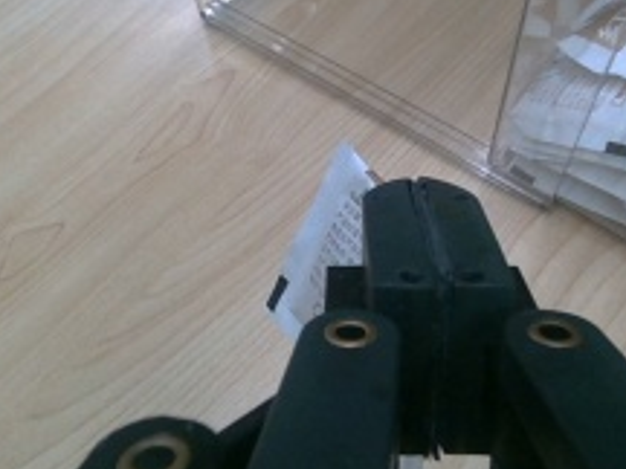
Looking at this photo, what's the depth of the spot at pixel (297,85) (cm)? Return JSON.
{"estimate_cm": 27.9}

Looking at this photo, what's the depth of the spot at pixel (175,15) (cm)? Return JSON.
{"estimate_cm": 30.6}

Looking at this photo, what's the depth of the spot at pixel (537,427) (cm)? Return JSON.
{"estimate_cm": 6.4}

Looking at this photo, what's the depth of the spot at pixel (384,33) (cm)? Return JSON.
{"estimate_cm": 22.2}

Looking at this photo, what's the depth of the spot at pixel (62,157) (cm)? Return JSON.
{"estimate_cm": 27.0}

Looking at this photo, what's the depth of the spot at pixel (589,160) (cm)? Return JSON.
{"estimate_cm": 20.5}

